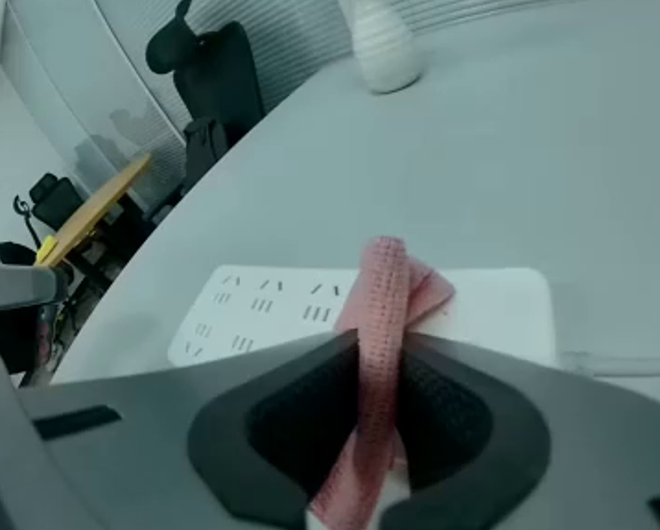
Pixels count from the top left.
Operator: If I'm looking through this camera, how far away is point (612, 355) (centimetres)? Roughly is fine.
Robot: 9cm
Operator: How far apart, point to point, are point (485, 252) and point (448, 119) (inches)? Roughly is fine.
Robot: 7in
